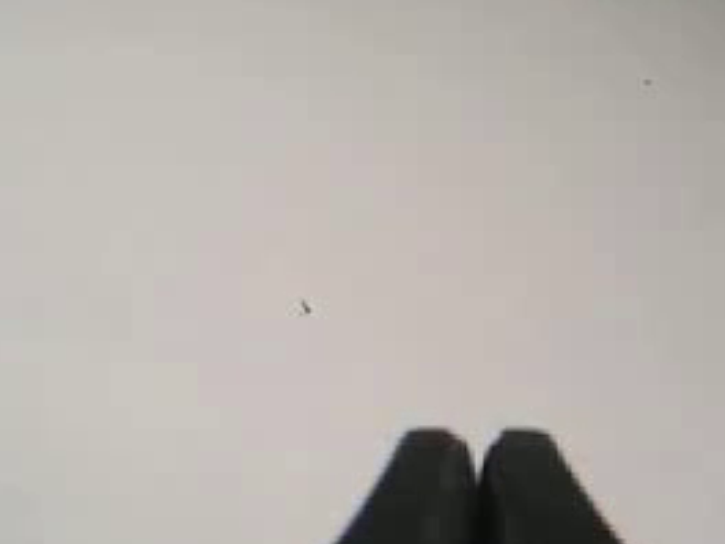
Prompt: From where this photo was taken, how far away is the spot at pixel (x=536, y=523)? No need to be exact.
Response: around 10 cm

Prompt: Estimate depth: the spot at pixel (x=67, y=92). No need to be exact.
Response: around 53 cm

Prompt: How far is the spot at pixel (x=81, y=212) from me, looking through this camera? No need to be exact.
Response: around 46 cm

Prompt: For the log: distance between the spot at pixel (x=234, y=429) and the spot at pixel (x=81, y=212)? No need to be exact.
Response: around 12 cm

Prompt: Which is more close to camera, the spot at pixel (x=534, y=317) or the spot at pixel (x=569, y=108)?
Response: the spot at pixel (x=534, y=317)

